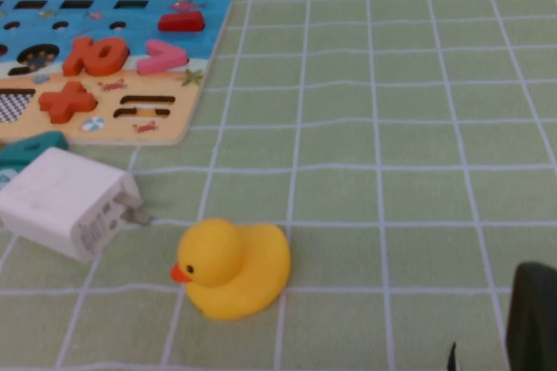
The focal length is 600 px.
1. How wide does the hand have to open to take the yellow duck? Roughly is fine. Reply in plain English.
The estimated width of the yellow duck is 53 mm.
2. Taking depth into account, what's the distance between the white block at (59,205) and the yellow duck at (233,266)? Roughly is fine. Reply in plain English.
The 3D distance between the white block at (59,205) and the yellow duck at (233,266) comes to 102 mm.
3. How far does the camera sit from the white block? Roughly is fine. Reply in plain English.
The white block sits 309 mm from the camera.
